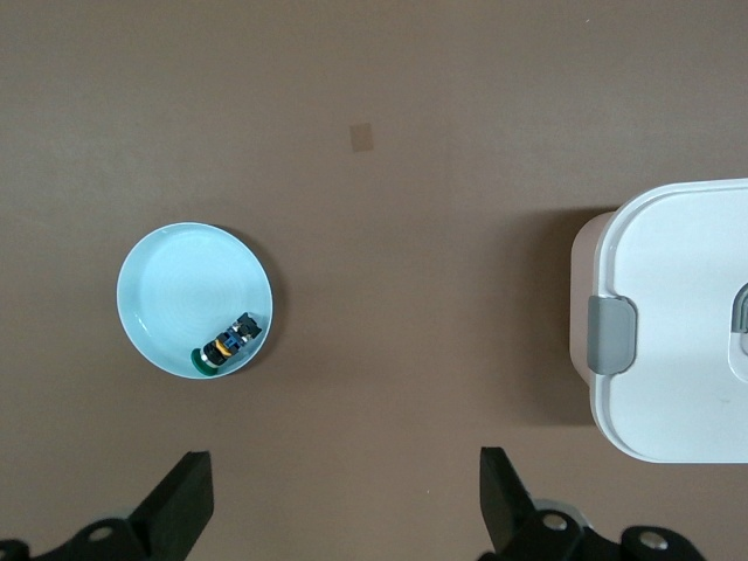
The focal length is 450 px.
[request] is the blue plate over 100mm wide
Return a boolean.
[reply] true
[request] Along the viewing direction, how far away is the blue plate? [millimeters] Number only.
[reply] 538
